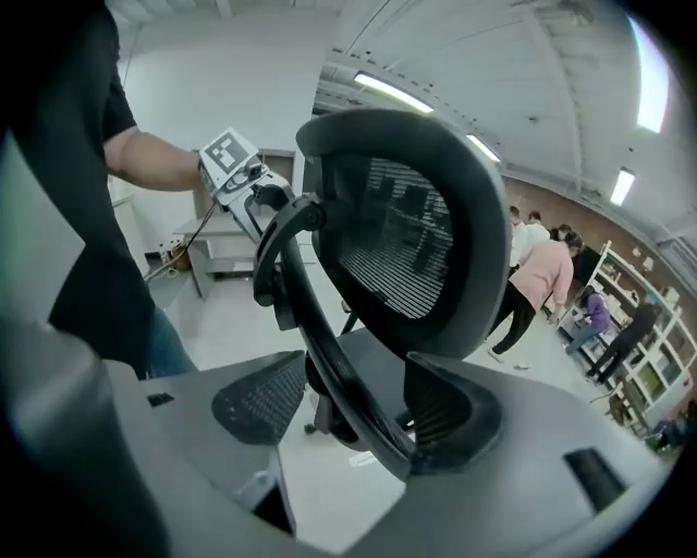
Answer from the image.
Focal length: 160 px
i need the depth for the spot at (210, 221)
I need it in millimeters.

1023 mm.

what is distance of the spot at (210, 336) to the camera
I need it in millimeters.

996 mm.

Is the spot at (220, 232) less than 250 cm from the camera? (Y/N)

Y.

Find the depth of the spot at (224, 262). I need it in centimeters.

137.8 cm.

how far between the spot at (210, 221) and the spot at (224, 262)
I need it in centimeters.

48.3 cm.

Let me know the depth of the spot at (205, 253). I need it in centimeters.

124.9 cm.

